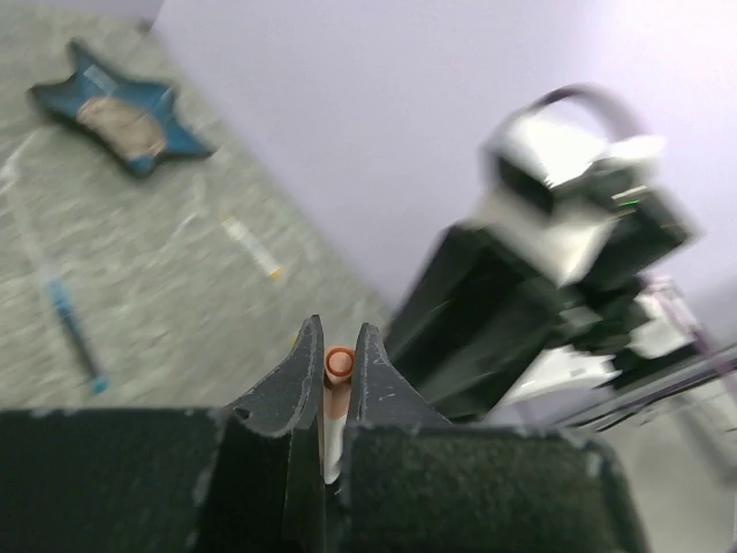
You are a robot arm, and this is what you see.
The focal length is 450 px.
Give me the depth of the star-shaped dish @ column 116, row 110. 0.601 m
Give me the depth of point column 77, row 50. 0.572 m
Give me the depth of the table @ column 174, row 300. 0.504 m
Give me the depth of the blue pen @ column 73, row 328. 0.408 m
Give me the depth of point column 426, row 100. 0.678 m
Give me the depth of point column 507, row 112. 0.641 m
